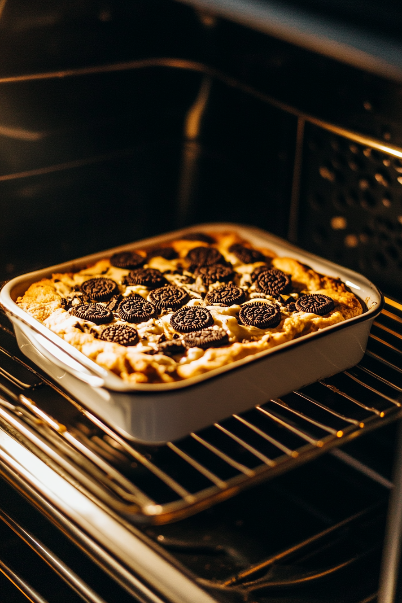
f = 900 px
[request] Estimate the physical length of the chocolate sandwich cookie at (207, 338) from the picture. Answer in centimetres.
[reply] 4 cm.
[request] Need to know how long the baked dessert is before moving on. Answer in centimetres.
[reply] 35 cm.
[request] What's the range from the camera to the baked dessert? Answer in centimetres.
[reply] 95 cm.
